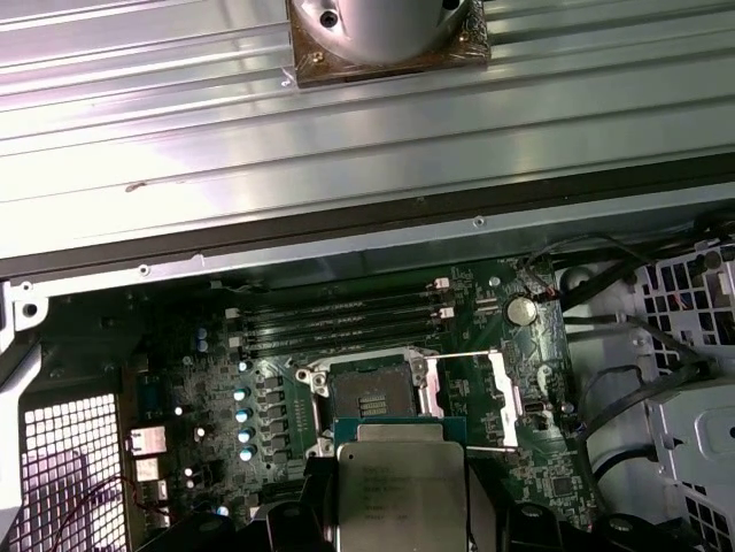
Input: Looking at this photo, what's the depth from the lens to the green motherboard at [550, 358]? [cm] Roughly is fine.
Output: I'd estimate 32 centimeters.
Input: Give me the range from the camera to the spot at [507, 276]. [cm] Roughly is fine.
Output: Maybe 33 centimeters.
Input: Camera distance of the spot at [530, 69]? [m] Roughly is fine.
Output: The camera is 0.37 meters from the spot at [530, 69].
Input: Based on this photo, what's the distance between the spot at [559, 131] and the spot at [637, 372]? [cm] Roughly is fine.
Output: Best guess: 19 centimeters.
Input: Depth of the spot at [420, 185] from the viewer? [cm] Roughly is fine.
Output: About 36 centimeters from the camera.
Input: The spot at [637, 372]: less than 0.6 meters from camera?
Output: yes
